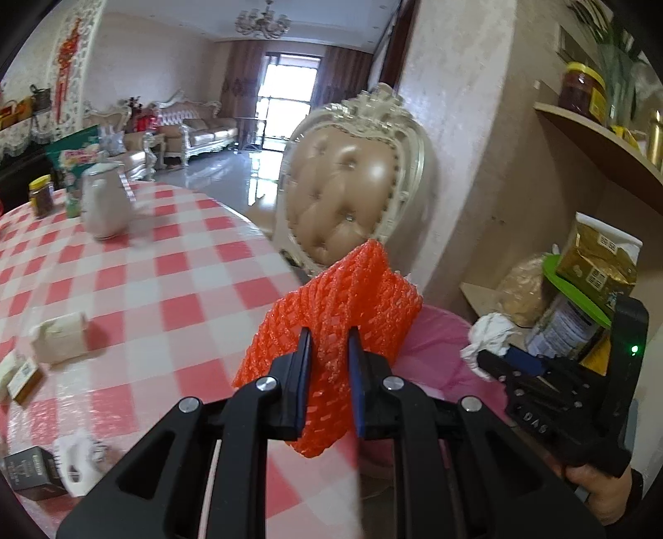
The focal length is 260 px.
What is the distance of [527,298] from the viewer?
1.108 feet

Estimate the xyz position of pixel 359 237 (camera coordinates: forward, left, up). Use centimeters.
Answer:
(58.3, -6.5, 8.1)

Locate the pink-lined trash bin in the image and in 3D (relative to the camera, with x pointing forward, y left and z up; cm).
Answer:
(435, 344), at (40.1, -18.1, -12.4)

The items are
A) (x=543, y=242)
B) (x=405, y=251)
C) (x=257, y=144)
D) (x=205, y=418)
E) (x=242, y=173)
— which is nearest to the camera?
(x=205, y=418)

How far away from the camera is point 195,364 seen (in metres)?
0.232

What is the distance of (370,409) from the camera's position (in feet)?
0.224

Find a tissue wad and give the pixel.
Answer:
[62, 336]

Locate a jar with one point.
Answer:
(42, 199)

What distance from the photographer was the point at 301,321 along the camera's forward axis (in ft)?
0.406

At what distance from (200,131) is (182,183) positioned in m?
1.395

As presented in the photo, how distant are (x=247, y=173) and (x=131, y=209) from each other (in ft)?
11.978

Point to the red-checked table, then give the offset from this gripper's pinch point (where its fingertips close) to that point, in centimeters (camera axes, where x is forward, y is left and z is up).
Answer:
[166,270], offset (20.7, 25.5, 3.8)

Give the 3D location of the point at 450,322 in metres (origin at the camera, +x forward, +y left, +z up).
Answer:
(0.375, -0.194, -0.081)

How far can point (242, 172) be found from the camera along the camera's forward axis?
3.650m

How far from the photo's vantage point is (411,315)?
14.2 centimetres

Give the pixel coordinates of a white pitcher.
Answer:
(104, 203)

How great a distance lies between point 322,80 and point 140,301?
210.09 inches

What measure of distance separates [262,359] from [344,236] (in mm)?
508

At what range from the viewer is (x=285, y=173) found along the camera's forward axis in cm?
79.1

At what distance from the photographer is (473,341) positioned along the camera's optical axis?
0.665 ft

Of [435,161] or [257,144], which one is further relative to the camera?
[257,144]

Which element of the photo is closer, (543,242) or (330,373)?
(330,373)

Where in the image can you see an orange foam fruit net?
[332,307]
